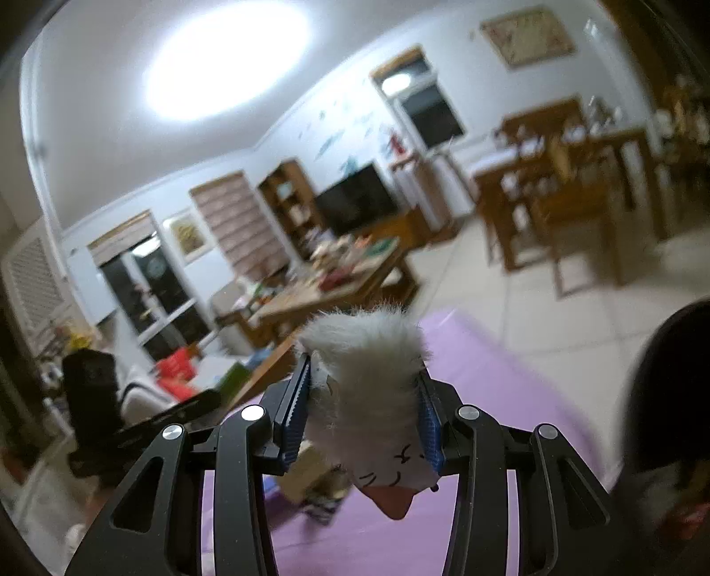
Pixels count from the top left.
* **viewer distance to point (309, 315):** 2.09 metres
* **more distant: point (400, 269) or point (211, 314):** point (211, 314)
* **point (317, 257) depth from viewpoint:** 2.51 metres
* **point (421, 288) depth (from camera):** 2.32 metres
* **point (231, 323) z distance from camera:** 2.96 metres
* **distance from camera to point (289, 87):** 2.84 metres
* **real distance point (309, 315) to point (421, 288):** 0.97 metres
